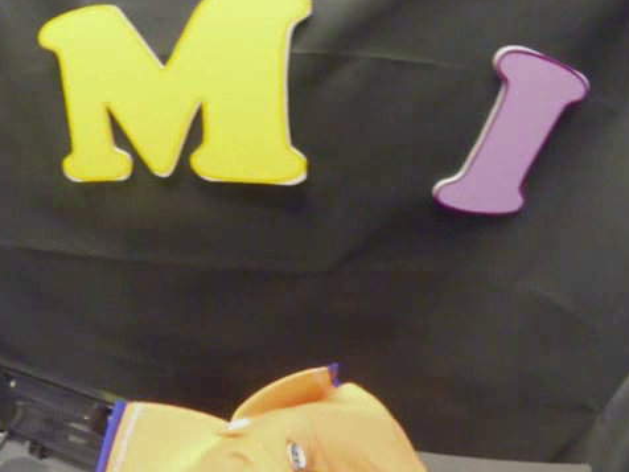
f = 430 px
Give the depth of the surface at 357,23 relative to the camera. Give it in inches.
17.3 in.
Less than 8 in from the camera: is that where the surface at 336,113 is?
No.
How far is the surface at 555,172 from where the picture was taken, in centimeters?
50.6 cm.
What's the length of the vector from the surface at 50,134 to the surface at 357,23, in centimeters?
46.6 cm.
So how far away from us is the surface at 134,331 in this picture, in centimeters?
73.4 cm.
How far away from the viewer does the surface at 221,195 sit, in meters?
0.582 m.
